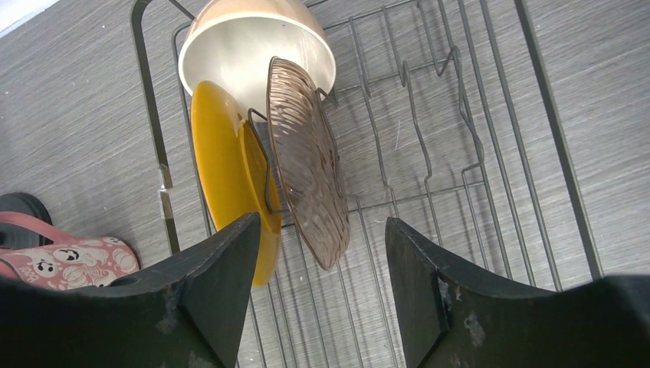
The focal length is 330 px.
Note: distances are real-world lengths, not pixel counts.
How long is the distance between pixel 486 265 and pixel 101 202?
0.420 meters

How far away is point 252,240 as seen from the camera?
13.3cm

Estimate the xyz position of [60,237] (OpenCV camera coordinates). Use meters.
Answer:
(-0.284, 0.056, 0.349)

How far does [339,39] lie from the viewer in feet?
1.048

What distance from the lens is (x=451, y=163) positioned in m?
0.296

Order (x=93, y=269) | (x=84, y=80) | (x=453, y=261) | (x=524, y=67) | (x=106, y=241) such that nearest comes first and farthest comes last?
(x=453, y=261) < (x=524, y=67) < (x=93, y=269) < (x=106, y=241) < (x=84, y=80)

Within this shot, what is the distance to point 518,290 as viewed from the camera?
6.9 centimetres

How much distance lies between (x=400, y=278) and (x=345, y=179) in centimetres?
20.7

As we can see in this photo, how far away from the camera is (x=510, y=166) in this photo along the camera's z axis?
284mm

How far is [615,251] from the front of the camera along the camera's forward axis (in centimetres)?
26.5

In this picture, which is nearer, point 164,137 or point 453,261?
point 453,261

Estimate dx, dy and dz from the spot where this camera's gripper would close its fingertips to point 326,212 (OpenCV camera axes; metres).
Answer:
(0.003, 0.000, 0.051)

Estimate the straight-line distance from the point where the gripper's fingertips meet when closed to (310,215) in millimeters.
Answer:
39

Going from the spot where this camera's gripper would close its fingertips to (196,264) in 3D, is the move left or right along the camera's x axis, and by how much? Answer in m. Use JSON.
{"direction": "left", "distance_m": 0.031}

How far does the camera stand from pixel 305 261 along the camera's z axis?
0.327 metres

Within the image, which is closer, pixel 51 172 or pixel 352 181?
pixel 352 181

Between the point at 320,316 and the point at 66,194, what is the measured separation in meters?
0.342

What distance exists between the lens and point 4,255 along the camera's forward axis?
27.0 centimetres

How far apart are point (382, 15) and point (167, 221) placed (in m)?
0.260

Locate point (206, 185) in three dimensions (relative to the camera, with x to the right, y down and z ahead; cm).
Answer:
(-6.2, 0.0, 17.0)

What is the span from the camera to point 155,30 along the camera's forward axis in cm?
37.0

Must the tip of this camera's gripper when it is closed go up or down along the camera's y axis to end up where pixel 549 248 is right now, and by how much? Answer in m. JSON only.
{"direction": "down", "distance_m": 0.032}

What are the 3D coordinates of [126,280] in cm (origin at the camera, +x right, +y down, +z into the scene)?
(-4.6, 2.2, 7.6)

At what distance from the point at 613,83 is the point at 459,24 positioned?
13.2cm

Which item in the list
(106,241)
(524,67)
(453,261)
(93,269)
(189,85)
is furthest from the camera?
(106,241)

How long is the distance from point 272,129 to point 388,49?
0.186 meters
